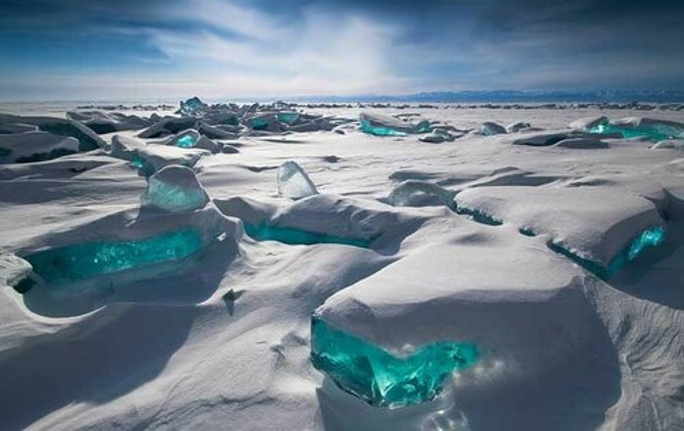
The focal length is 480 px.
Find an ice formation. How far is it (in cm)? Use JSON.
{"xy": [454, 308], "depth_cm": 186.1}
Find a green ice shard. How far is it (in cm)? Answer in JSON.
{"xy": [112, 256], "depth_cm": 278.6}
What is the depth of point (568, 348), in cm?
188.0
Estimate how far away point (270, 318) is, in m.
2.27
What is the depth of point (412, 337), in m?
1.76
